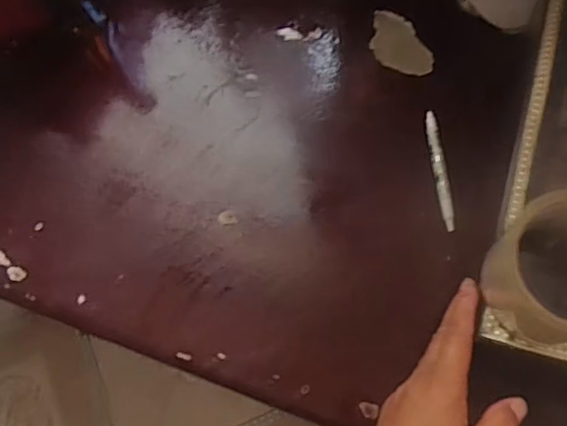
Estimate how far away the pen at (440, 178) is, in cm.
54.2
